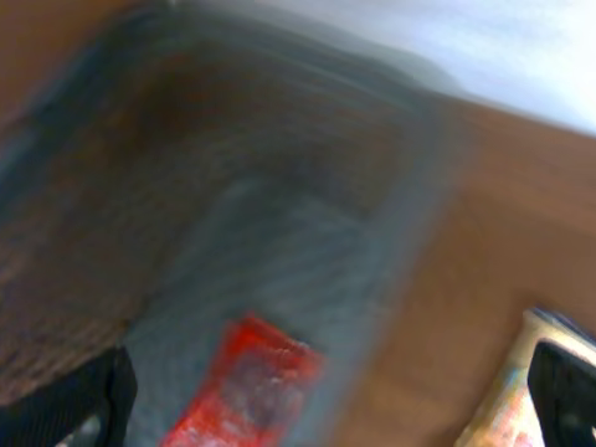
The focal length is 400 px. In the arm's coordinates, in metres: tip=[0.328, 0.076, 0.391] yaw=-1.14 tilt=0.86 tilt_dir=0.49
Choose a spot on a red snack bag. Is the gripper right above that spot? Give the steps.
Red snack bag: pixel (241, 414)
Spot straight below the gripper: (356, 391)
Offset right in the image ≈ -0.128 m
Offset up in the image ≈ -0.026 m
Image right, in the arm's axes = (cos(yaw), sin(yaw)) = (cos(-1.14), sin(-1.14)) = (0.418, -0.909)
Image up, in the arm's axes = (-sin(yaw), cos(yaw)) = (0.909, 0.418)
Move = offset right * image right + offset up * image up = -0.128 * (0.418, -0.909) + (-0.026) * (0.909, 0.418) = (-0.077, 0.105) m
New position = tip + move = (0.328, 0.076) + (-0.077, 0.105) = (0.251, 0.181) m
Distance to move = sqrt((-0.077)^2 + 0.105^2) = 0.130 m
Lined up (within 0.02 m)? 0.130 >= 0.02, so no
